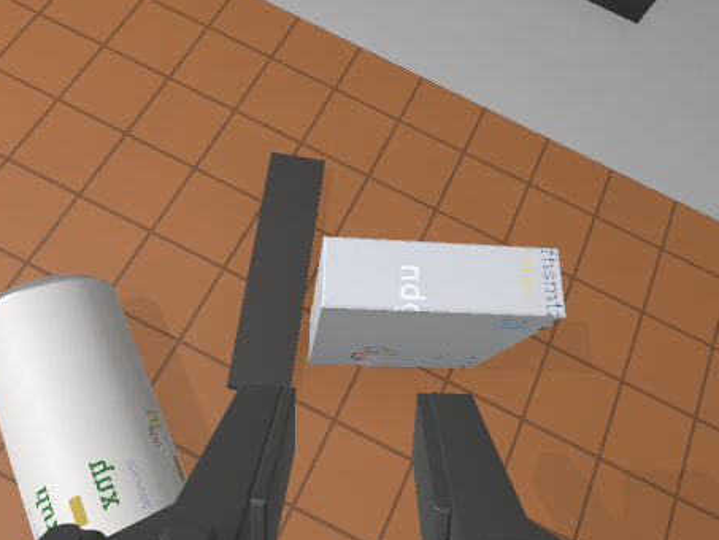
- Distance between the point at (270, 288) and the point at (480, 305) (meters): 0.12
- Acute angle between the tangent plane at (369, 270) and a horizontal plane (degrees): 0
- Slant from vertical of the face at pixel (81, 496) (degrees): 87
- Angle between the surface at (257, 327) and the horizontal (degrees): 0
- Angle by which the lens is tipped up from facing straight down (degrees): 20
